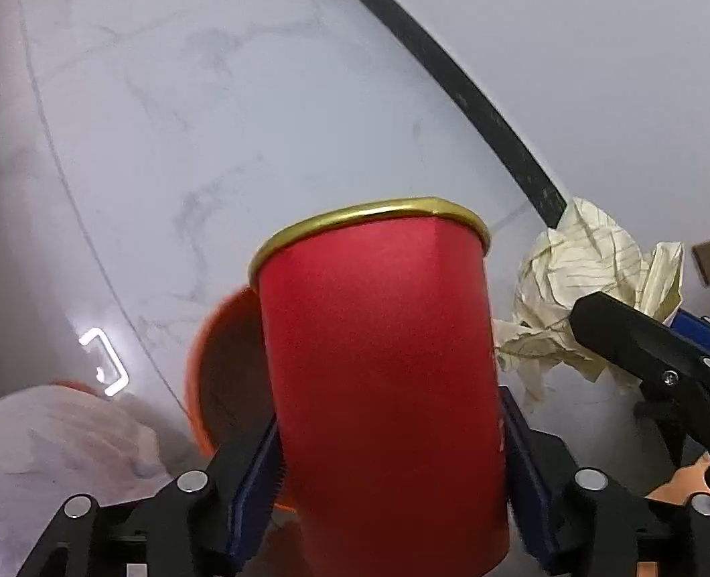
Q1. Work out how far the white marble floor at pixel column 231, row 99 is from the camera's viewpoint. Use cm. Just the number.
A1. 68.0

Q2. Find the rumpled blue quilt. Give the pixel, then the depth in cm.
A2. not in frame

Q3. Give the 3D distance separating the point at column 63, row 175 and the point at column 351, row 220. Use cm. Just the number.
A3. 70.1

